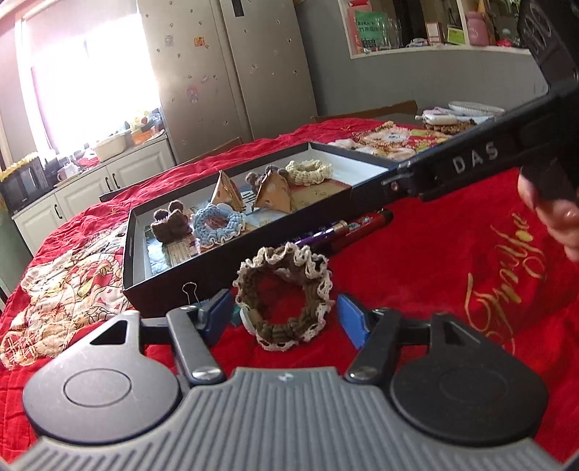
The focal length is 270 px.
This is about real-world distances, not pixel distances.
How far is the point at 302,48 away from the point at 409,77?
759 millimetres

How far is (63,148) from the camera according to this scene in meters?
1.559

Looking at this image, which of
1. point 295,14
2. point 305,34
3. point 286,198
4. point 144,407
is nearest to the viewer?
point 144,407

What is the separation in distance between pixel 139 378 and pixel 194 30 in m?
1.578

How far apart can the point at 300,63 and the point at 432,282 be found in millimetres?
1647

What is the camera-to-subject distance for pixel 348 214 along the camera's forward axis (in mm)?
264

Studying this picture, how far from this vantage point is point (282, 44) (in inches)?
52.51

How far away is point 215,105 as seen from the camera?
1.320 meters

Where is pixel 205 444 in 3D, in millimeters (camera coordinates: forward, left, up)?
(37, 15, -40)

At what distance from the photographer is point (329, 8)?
113.8cm

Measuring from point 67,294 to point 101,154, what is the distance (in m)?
1.665

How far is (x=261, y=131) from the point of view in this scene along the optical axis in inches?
58.71

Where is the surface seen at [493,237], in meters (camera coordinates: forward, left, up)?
(0.200, -0.194, -0.006)

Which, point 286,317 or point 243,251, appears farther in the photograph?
point 243,251

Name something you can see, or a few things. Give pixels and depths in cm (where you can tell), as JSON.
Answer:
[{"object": "brown scrunchie", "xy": [284, 290]}, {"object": "binder clip", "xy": [191, 294], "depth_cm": 21.1}]

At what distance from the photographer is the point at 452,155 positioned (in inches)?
4.00

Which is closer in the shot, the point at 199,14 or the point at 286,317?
the point at 286,317

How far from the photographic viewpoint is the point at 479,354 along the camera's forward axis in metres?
0.057
